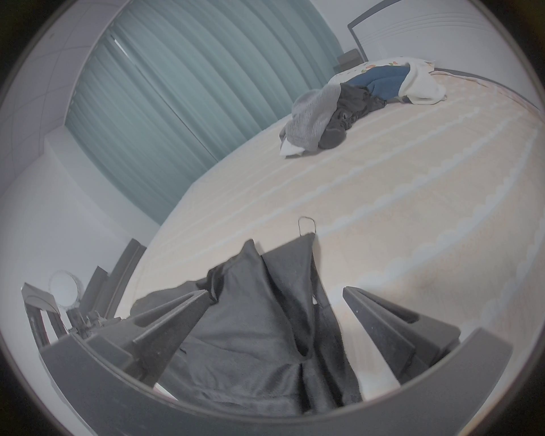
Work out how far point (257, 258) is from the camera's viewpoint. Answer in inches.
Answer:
Around 7.5 inches
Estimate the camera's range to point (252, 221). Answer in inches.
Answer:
Around 10.9 inches
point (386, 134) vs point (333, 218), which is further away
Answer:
Point (386, 134)
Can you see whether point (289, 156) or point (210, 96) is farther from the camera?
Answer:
Point (210, 96)
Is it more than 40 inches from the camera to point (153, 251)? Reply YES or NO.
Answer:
NO
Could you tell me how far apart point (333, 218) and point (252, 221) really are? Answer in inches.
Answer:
Around 6.0 inches
